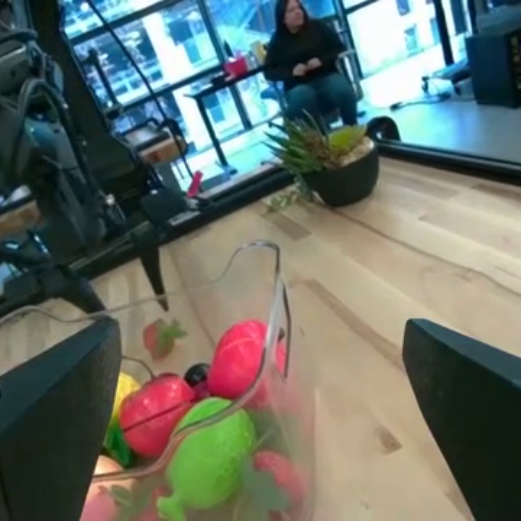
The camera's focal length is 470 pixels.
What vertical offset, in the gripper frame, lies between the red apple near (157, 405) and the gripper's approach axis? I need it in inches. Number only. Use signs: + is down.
+5.4
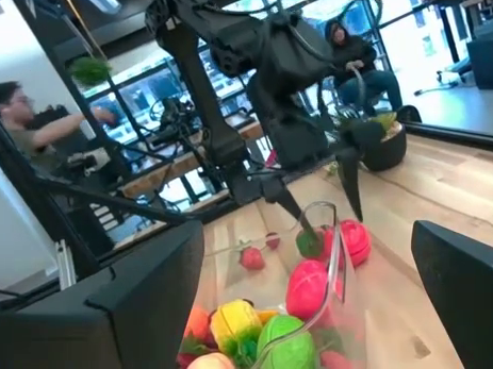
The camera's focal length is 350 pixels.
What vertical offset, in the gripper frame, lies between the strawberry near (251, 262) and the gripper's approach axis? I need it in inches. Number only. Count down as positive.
+9.1
